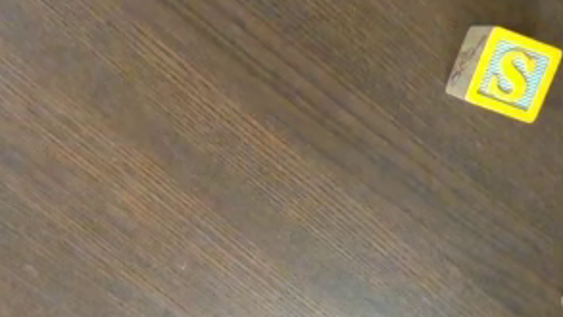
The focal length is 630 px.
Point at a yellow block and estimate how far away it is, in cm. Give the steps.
Position in the image: (519, 64)
Edges: (499, 112), (528, 38)
Apparent size = sqrt((528 - 499)^2 + (112 - 38)^2) = 79 px
True size: about 3.0 cm
Distance = focal length * true size / apparent size = 630 * 3.0 / 79 = 23.9 cm
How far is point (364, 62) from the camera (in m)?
0.27
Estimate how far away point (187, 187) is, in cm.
27.7
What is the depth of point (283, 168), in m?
0.28
